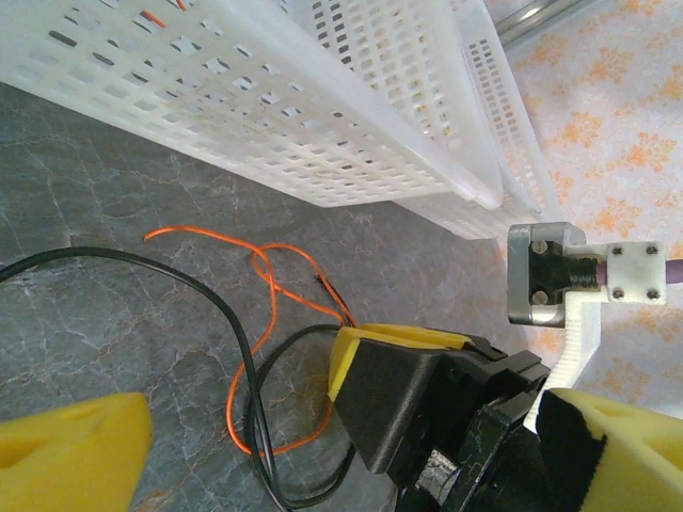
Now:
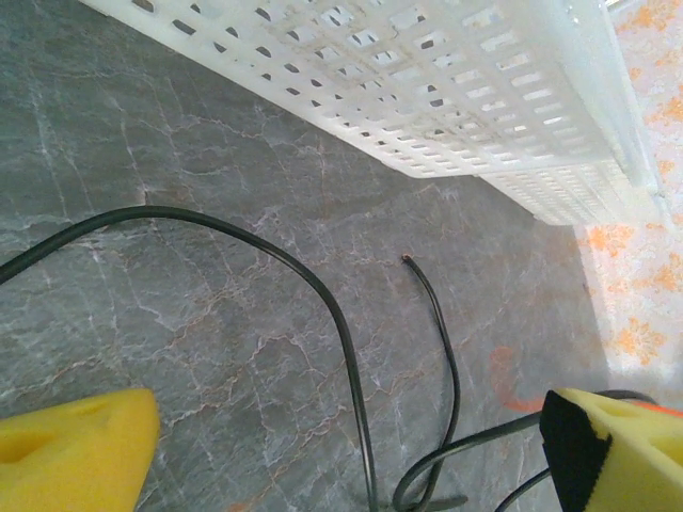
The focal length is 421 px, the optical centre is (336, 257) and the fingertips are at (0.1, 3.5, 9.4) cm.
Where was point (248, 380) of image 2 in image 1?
[166, 387]
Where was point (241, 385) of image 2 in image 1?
[161, 392]
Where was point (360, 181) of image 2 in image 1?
[272, 213]
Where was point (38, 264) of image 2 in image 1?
out of view
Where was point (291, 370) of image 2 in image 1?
[208, 378]
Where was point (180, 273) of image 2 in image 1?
[103, 301]
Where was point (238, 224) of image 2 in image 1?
[154, 257]
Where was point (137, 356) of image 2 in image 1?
[65, 371]
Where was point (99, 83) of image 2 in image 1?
[27, 149]
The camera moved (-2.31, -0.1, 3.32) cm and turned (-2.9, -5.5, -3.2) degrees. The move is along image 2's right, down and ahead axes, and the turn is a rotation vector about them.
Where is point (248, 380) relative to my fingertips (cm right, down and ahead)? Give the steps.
In image 1: (166, 387)
Lens distortion: small
Without the rotation = (166, 387) rotated by (2.9, 5.5, 3.2) degrees = (207, 352)
Parallax in x = 207 - 248 = -41 px
Pixels from centre = 207 - 336 = -129 px
Depth = (focal length * move right - pixels from centre * move ahead) / parallax = (421 * (-2.31) - (-129) * 3.32) / (-41) = (-972.51 - (-428.28)) / (-41) = -544.23 / (-41) = 13.3 cm
Right of the camera = (x - centre x) * depth / focal length = (248 - 336) * 13.3 / 421 = -2.8 cm
Down from the camera = (y - centre y) * depth / focal length = (380 - 257) * 13.3 / 421 = 3.9 cm
Offset = (right, down, depth) - fingertips = (-2.8, 3.9, 13.3) - (0.1, 3.5, 9.4) = (-2.9, 0.4, 3.9) cm
If I closed now, would that point be between the fingertips? no
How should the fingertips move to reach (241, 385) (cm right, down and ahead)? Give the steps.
In image 1: (161, 392)
Lens distortion: small
Without the rotation = (161, 392) rotated by (2.9, 5.5, 3.2) degrees = (203, 356)
Parallax in x = 203 - 241 = -38 px
Pixels from centre = 203 - 336 = -133 px
Depth = (focal length * move right - pixels from centre * move ahead) / parallax = (421 * (-2.31) - (-133) * 3.32) / (-38) = (-972.51 - (-441.56)) / (-38) = -530.95 / (-38) = 14.0 cm
Right of the camera = (x - centre x) * depth / focal length = (241 - 336) * 14.0 / 421 = -3.2 cm
Down from the camera = (y - centre y) * depth / focal length = (385 - 257) * 14.0 / 421 = 4.3 cm
Offset = (right, down, depth) - fingertips = (-3.2, 4.3, 14.0) - (0.1, 3.5, 9.4) = (-3.3, 0.8, 4.6) cm
If I closed now, would that point be between the fingertips? no
